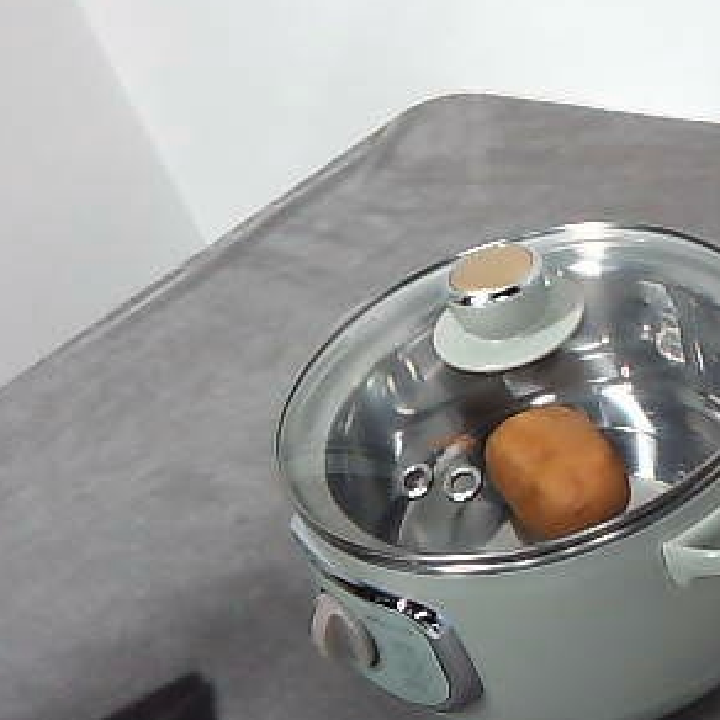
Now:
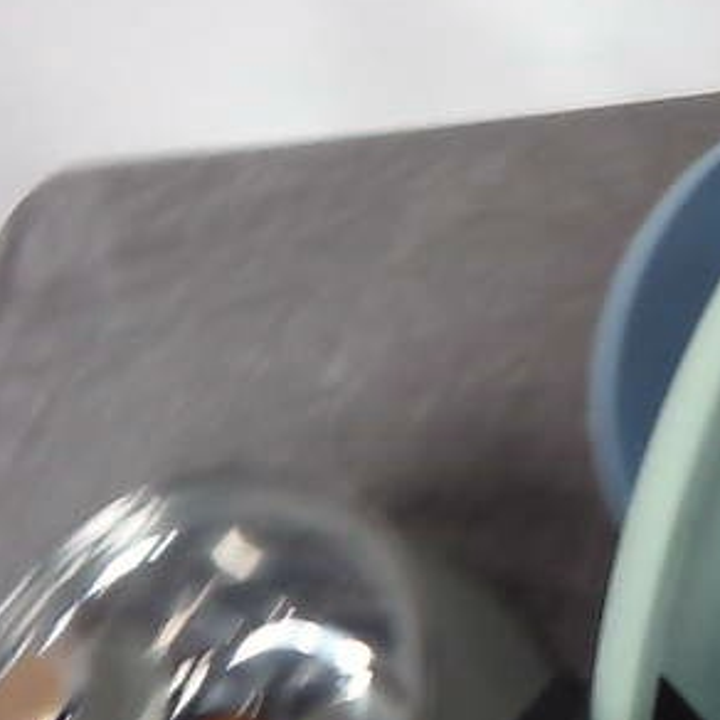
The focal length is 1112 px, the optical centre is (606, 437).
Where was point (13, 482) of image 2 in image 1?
[357, 278]
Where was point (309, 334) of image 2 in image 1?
hidden
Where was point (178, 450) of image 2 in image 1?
hidden
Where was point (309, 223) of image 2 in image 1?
[666, 170]
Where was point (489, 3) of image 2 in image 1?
out of view
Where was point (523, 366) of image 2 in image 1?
out of view
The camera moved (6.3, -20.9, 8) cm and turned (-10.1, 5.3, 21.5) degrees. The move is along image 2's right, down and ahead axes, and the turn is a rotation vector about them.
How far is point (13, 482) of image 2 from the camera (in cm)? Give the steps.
In image 1: (357, 278)
Lens distortion: small
With the camera's turn undone = (357, 278) rotated by (10.1, -5.3, -21.5) degrees = (156, 199)
Parallax in y = 199 - 482 = -283 px
Pixels from centre = 199 - 437 = -238 px
Depth = (focal length · move down - pixels from centre · move ahead) / parallax = (1112 · (-20.9) - (-238) · 8) / (-283) = (-23240.8 - (-1904)) / (-283) = -21336.8 / (-283) = 75.4 cm
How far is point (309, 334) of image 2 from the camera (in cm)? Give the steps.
In image 1: hidden, so can't triangulate
Depth by eye ≈ 71.3 cm
